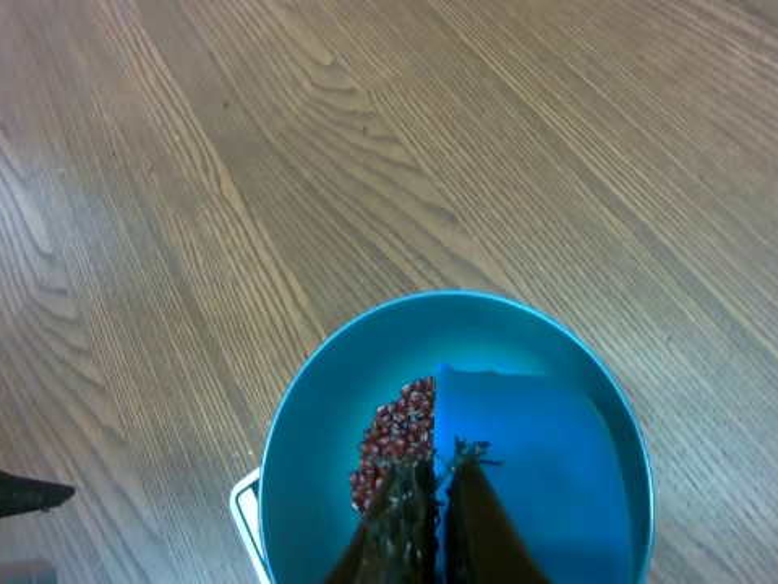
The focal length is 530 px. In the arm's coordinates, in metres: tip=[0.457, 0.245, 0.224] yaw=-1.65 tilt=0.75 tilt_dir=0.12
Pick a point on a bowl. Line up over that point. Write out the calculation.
Bowl: pixel (462, 330)
Spot straight below the gripper: (519, 464)
Offset right in the image: about -0.023 m
Offset up in the image: about 0.065 m
Image right, in the arm's axes = (cos(yaw), sin(yaw)) = (cos(-1.65), sin(-1.65)) = (-0.079, -0.997)
Image up, in the arm's axes = (-sin(yaw), cos(yaw)) = (0.997, -0.079)
Move = offset right * image right + offset up * image up = -0.023 * (-0.079, -0.997) + 0.065 * (0.997, -0.079) = (0.067, 0.018) m
Goal = tip + move = (0.457, 0.245) + (0.067, 0.018) = (0.524, 0.263) m
Length of the move = sqrt(0.067^2 + 0.018^2) = 0.069 m
Lined up before the move (within 0.02 m)? 0.069 >= 0.02, so no
